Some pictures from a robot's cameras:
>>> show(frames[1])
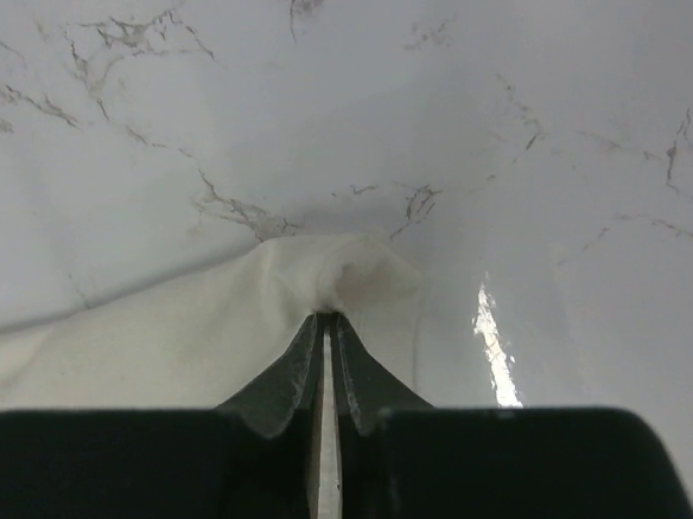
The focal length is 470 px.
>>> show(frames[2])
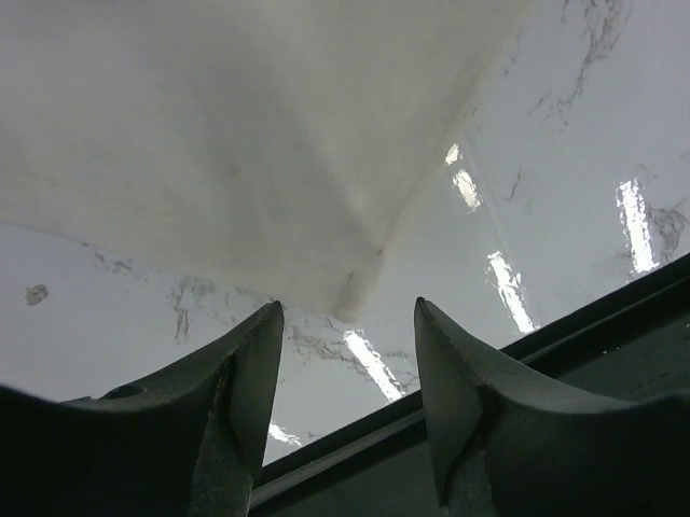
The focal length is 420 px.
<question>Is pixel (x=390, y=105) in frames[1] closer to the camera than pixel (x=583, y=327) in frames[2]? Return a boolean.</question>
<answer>true</answer>
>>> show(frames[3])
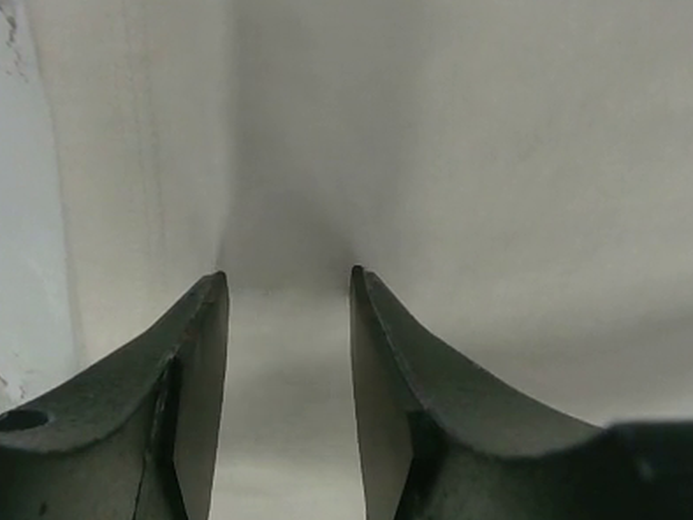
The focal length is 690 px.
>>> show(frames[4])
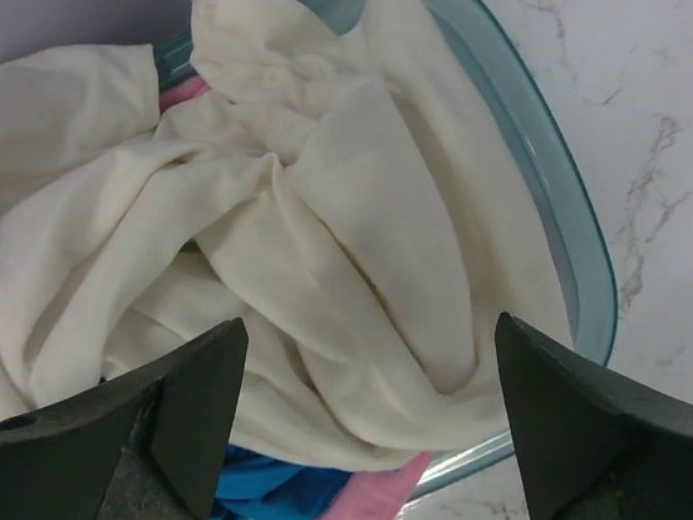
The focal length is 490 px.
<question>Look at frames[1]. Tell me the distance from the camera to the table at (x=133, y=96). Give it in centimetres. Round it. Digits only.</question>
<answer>16</answer>
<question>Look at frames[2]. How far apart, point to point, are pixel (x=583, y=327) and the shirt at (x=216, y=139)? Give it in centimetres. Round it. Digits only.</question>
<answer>19</answer>
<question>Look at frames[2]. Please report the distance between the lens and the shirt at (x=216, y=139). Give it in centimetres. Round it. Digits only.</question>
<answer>14</answer>
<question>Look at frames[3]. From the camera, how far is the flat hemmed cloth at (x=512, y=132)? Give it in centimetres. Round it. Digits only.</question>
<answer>14</answer>
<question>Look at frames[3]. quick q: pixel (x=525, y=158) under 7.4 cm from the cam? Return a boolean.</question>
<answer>false</answer>
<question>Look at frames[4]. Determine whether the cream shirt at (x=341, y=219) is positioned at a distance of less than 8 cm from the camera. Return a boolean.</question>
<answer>false</answer>
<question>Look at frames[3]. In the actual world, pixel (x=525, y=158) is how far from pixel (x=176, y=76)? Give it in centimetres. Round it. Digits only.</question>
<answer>7</answer>
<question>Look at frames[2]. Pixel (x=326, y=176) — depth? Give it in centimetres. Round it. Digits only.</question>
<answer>15</answer>
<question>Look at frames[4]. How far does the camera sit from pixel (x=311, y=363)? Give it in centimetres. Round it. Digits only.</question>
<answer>20</answer>
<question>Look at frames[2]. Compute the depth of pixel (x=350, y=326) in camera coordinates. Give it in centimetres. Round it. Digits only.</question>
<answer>19</answer>
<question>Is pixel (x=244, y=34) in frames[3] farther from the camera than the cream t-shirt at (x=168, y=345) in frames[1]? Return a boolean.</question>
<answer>false</answer>
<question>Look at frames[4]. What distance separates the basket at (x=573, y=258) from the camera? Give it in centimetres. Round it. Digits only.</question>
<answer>22</answer>
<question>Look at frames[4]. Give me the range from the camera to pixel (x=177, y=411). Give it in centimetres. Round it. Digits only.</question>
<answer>10</answer>
